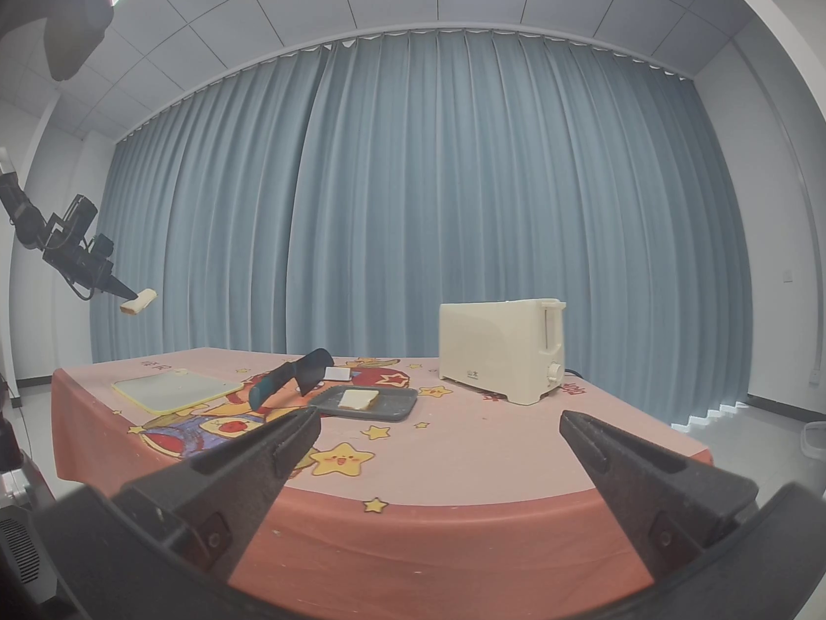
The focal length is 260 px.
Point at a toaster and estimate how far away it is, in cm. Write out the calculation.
Location: (501, 348)
Opposite edges: (502, 302), (502, 395)
Apparent size = 395 - 302 = 93 px
True size ≈ 14.9 cm
Depth = focal length × true size / apparent size = 260 × 14.9 / 93 = 41.7 cm
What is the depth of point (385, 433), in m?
0.29
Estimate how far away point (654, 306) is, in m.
1.23
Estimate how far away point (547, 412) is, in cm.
33.0
